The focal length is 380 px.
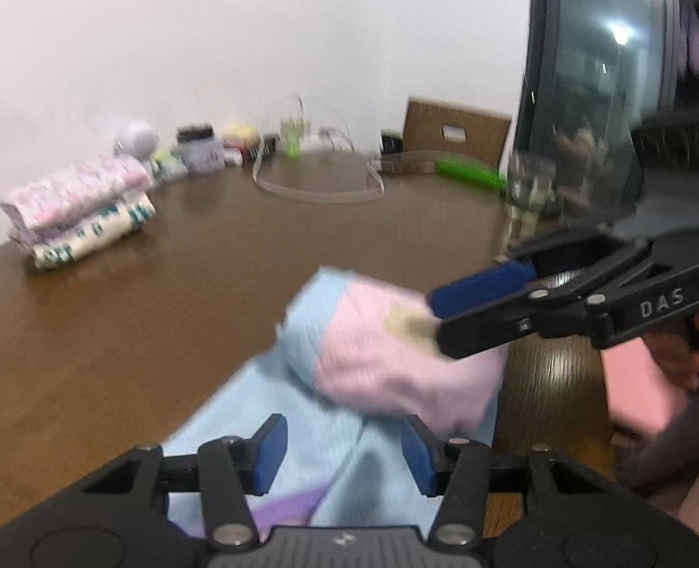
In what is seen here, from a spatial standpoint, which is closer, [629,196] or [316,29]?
[316,29]

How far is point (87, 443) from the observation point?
15.8 centimetres

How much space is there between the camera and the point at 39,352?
21.7 cm

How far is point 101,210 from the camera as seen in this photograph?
375mm

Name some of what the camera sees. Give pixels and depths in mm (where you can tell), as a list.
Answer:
- brown table [167, 322]: 266 mm
- glass [528, 188]
- looped cable [314, 188]

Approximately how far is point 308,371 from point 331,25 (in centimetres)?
124.6

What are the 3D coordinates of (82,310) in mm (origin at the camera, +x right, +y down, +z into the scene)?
(-234, 16, 270)

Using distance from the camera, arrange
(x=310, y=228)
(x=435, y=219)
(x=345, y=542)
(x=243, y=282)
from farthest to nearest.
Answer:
1. (x=435, y=219)
2. (x=310, y=228)
3. (x=243, y=282)
4. (x=345, y=542)

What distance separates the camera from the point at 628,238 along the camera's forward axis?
145 mm

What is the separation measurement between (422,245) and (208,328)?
26.6 cm

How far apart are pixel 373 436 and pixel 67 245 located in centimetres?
38.6

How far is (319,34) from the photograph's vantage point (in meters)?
1.012

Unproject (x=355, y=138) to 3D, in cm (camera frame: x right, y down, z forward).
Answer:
(2.4, -57.2, 139.4)

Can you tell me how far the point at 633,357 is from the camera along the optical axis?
0.681m

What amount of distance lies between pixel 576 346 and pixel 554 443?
0.126 metres

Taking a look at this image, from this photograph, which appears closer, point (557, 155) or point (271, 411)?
point (271, 411)

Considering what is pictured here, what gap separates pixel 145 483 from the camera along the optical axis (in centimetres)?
6.8

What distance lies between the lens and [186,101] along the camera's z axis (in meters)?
0.716
